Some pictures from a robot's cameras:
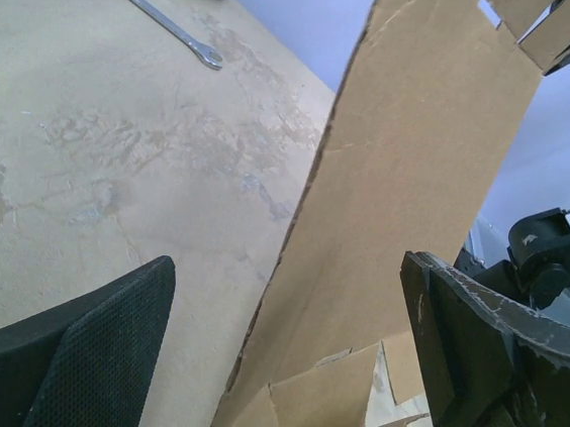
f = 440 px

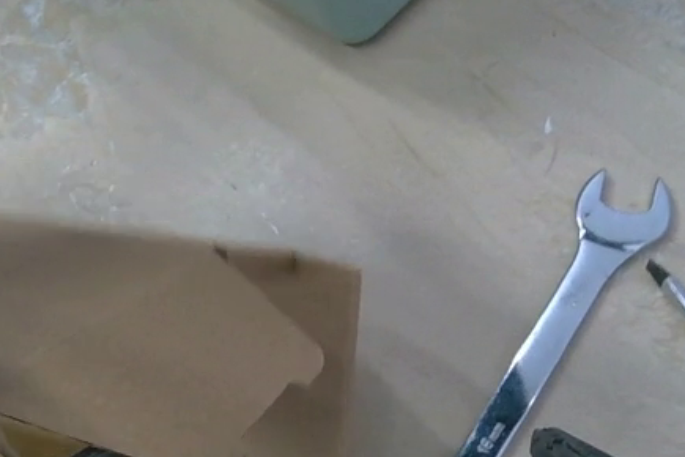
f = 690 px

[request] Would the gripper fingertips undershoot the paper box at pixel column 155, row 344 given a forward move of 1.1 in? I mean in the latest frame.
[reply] no
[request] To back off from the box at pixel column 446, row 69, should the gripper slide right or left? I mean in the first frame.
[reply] left
